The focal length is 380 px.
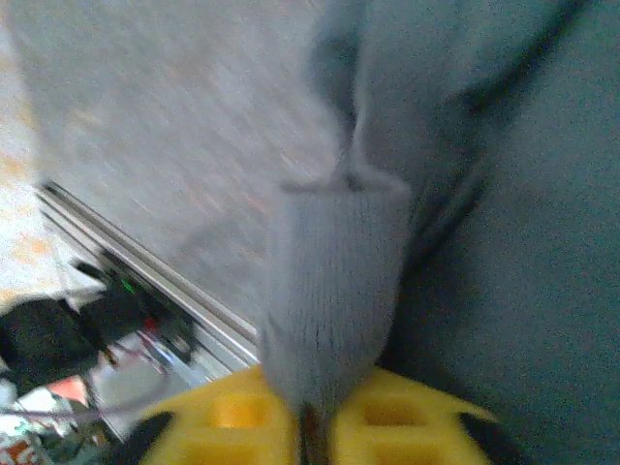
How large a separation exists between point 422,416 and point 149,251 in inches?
15.28

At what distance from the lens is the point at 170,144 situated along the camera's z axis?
30.6cm

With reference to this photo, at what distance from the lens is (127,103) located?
32.9 centimetres

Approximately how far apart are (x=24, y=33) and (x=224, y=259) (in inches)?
14.32

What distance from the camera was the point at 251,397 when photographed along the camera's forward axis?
0.233 ft

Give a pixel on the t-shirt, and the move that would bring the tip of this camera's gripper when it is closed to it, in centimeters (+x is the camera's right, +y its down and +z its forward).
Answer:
(335, 291), offset (0.3, -2.4, -2.7)

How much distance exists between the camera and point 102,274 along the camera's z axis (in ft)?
1.616

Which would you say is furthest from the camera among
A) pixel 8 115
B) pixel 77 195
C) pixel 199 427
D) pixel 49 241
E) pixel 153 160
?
pixel 49 241

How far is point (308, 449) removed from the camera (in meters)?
0.068

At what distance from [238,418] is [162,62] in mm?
276

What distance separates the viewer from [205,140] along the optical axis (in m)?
0.275

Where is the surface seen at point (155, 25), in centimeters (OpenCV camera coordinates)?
(-11.3, -14.5, 26.7)

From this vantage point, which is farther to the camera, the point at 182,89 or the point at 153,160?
the point at 153,160

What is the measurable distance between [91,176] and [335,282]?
0.463 m

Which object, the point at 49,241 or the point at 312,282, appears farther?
the point at 49,241

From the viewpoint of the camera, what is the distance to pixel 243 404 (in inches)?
2.83

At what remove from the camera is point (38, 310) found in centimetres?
35.9

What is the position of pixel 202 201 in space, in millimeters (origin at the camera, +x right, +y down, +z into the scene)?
(-89, -23, 304)
